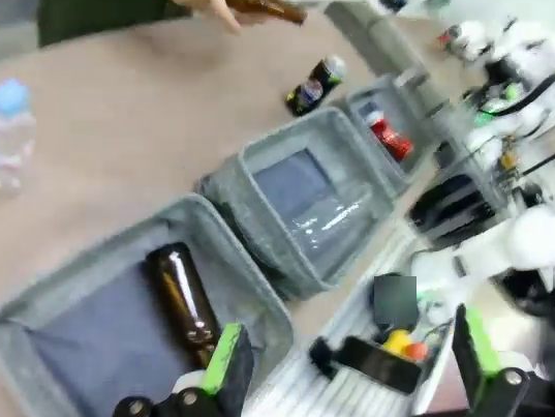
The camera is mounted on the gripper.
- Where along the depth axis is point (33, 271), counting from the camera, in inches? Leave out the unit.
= 13.7
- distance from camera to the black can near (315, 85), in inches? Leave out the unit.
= 26.2
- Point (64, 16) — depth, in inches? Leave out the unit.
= 21.7
